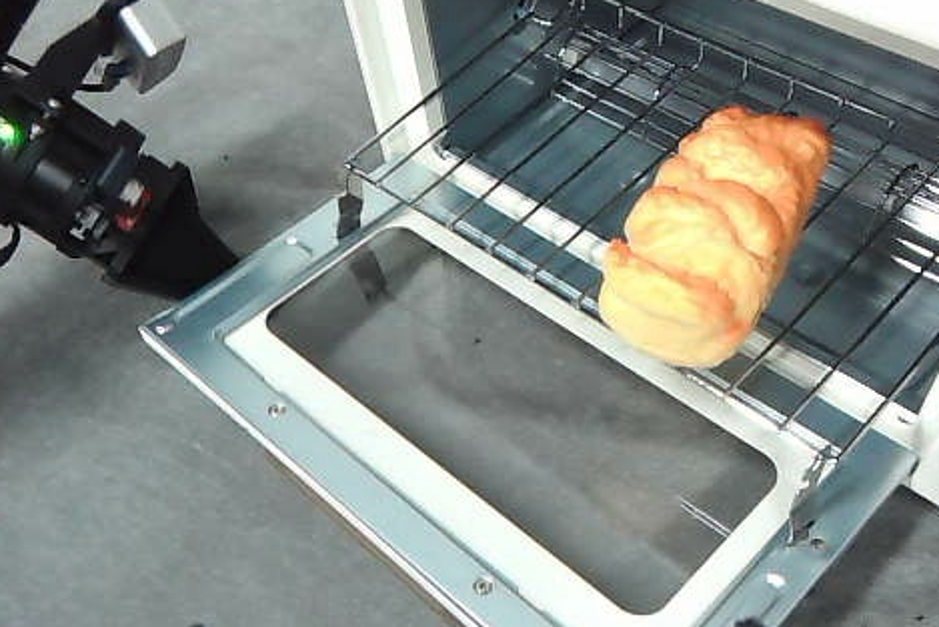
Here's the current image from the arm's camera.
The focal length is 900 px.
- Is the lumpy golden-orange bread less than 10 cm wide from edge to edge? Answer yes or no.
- yes
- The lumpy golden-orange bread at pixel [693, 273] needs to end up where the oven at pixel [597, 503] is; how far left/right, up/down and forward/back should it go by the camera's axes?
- left: 1.8 cm, down: 8.2 cm and forward: 9.6 cm
